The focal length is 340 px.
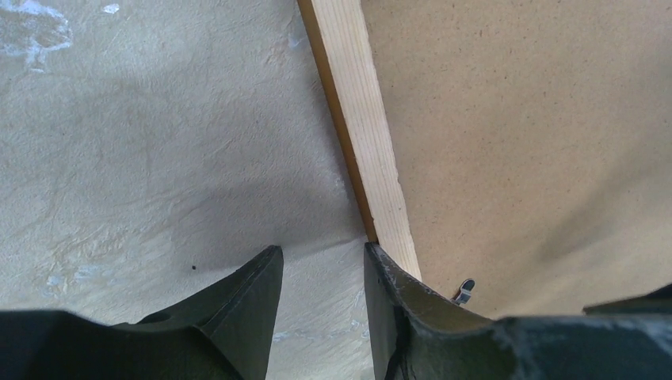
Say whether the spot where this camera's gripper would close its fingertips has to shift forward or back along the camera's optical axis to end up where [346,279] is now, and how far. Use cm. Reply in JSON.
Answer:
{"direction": "forward", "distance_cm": 2.0}

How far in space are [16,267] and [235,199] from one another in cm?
8.1

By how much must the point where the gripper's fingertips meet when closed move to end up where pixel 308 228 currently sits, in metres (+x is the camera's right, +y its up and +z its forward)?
(-0.007, 0.010, 0.002)

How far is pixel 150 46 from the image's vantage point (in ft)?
0.354

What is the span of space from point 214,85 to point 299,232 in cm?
6.8

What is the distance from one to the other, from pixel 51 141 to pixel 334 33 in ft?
0.329

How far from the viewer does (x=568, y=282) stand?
206 millimetres

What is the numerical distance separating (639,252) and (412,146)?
0.591 feet

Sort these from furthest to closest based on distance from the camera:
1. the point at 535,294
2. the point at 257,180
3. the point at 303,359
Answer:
the point at 535,294 > the point at 303,359 > the point at 257,180

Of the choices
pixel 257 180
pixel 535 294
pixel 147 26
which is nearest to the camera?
pixel 147 26

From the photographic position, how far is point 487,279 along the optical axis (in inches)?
7.33

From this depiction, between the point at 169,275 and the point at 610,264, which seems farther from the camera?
the point at 610,264

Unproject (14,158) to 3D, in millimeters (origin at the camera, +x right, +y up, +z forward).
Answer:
(-106, 11, 109)

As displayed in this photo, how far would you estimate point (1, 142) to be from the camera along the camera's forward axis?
0.350 ft

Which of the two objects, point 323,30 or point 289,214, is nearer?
point 323,30

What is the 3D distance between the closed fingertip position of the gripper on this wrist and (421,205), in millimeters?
49

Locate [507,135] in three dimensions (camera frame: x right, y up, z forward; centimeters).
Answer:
(7.6, 2.6, 15.4)

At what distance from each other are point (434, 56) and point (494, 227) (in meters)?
0.093

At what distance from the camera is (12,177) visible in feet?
0.365

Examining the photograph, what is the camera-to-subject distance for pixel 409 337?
0.203 feet

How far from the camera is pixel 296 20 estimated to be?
0.384 ft

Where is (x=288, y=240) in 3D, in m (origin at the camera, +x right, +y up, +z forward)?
(-0.023, -0.021, 0.150)

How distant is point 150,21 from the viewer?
10.5 centimetres

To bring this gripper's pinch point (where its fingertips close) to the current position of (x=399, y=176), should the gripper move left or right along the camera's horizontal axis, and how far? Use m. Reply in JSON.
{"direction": "right", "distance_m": 0.033}

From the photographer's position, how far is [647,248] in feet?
0.694

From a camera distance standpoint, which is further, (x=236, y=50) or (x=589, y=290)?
(x=589, y=290)

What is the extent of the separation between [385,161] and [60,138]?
0.114 m
